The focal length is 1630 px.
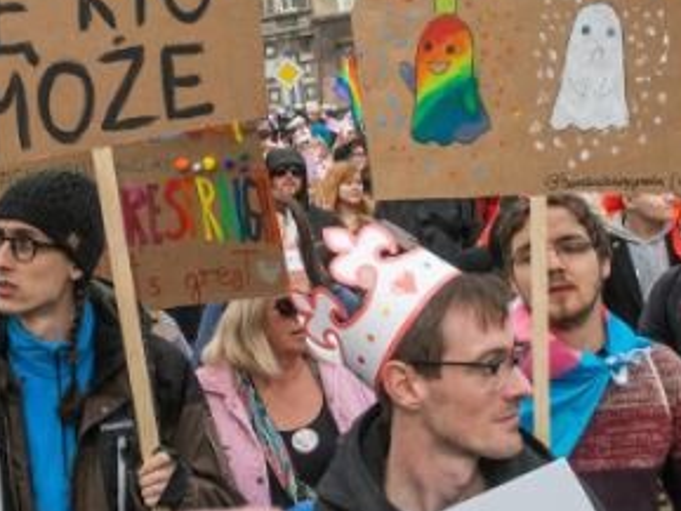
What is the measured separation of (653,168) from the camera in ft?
13.2

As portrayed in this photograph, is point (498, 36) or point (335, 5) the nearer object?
point (498, 36)

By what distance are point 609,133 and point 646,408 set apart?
698 millimetres

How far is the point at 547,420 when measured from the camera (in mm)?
3467

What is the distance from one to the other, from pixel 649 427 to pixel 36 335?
1423mm

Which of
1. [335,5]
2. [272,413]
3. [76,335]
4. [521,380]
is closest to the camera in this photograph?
[521,380]

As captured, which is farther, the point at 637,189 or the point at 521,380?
the point at 637,189

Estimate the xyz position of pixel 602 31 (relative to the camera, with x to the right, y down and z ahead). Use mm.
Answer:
(635, -546, 4043)

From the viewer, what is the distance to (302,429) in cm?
475

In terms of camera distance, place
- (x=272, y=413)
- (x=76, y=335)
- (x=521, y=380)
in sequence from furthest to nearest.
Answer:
(x=272, y=413)
(x=76, y=335)
(x=521, y=380)

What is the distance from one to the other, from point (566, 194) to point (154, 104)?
47.6 inches

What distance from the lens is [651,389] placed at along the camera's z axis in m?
3.69

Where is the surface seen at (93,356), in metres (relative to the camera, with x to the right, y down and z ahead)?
(-0.59, 0.24, 3.85)

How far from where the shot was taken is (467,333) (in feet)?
10.5

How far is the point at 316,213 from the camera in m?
8.47

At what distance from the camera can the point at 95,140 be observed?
3.60 meters

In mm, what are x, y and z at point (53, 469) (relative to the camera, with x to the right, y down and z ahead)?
(-655, 490, 3680)

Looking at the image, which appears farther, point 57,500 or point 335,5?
point 335,5

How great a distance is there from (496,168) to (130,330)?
1.02m

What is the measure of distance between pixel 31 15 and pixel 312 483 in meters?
1.73

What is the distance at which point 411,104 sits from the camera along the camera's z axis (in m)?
4.00

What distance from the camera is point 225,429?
180 inches

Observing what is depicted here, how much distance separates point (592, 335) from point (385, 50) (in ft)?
2.86
